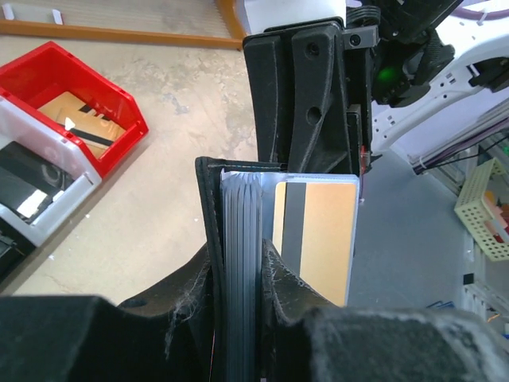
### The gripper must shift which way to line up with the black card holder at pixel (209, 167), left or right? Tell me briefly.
I'd say left.

